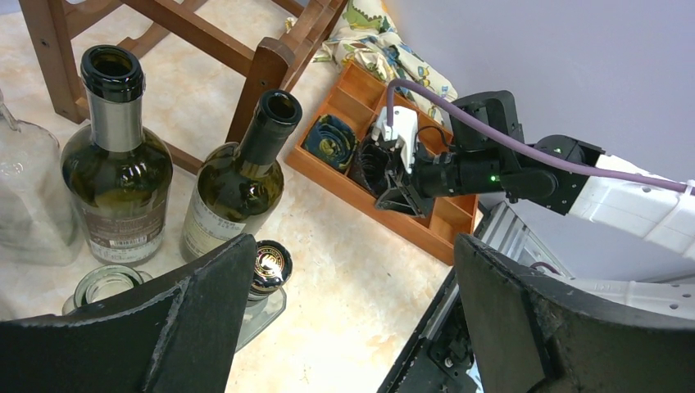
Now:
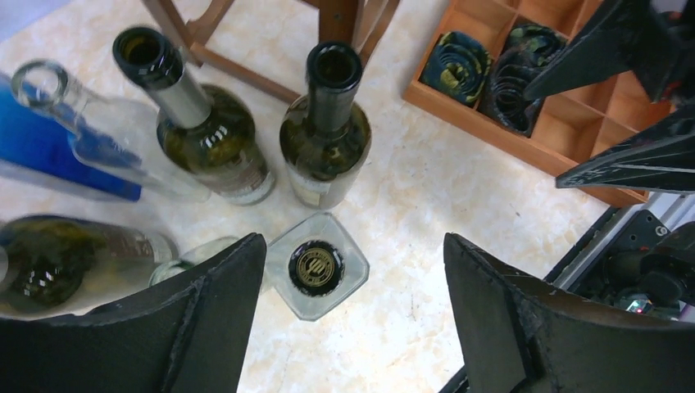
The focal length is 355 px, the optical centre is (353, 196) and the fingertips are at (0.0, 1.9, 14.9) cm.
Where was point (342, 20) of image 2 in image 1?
[267, 87]
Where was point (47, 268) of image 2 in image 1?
out of view
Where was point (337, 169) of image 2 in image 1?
[251, 210]
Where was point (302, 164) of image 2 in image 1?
[220, 202]
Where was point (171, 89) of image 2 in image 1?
[121, 106]
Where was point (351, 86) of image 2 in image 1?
[293, 123]
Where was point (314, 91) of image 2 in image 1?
[263, 123]
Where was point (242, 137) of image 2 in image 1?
[160, 176]
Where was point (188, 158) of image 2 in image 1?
[98, 186]
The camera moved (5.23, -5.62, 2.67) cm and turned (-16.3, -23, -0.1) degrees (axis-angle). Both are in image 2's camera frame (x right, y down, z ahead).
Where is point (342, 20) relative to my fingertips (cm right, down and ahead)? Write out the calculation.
Same point in image 1: (267, 87)
Lens distortion: small
With the camera's turn undone = (267, 87) rotated by (16.3, 23, 0.1) degrees = (411, -36)
Disparity in x = 411 - 342 = 69 px
Pixels from centre = 411 - 353 = 58 px
Depth = (focal length · move right - pixels from centre · move ahead) / disparity = (355 · 5.23 - 58 · 2.67) / 69 = (1856.65 - 154.86) / 69 = 1701.79 / 69 = 24.7 cm
Right of the camera = (x - centre x) · depth / focal length = (342 - 353) · 24.7 / 355 = -0.8 cm
Down from the camera = (y - centre y) · depth / focal length = (20 - 196) · 24.7 / 355 = -12.2 cm
Offset = (right, down, depth) - fingertips = (-0.8, -12.2, 24.7) - (0.0, 1.9, 14.9) = (-0.8, -14.1, 9.8) cm
If I closed now, would that point be between the fingertips? no
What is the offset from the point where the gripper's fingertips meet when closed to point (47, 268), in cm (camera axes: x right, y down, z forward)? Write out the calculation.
Same point in image 1: out of view, so can't triangulate
Estimated depth ≈ 23.1 cm
Right of the camera ≈ -20.2 cm
Down from the camera ≈ 4.8 cm
Offset = (right, down, depth) - fingertips = (-20.2, 4.8, 23.1) - (0.0, 1.9, 14.9) = (-20.2, 2.9, 8.2) cm
If I closed now, would that point be between the fingertips? no
